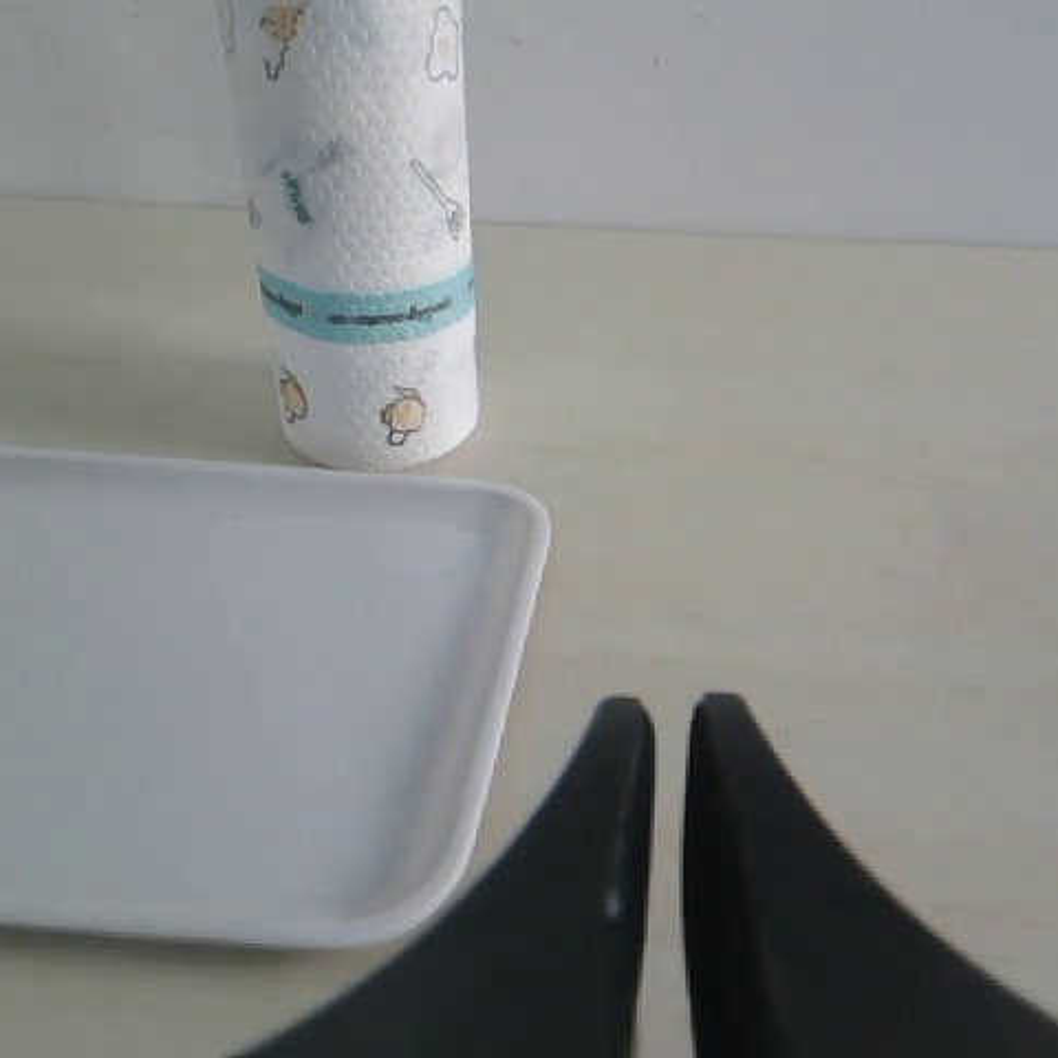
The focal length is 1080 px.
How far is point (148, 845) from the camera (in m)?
0.300
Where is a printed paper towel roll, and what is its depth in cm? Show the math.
Pixel: (344, 87)
Endpoints: (257, 236), (471, 227)
Apparent size = sqrt((471 - 257)^2 + (236 - 227)^2) = 214 px
Real size: about 7.7 cm
Depth = focal length * real size / apparent size = 1080 * 7.7 / 214 = 38.9 cm
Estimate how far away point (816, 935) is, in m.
0.073
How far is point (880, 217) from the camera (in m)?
0.656
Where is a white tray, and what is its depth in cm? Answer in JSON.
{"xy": [247, 666], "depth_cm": 35.5}
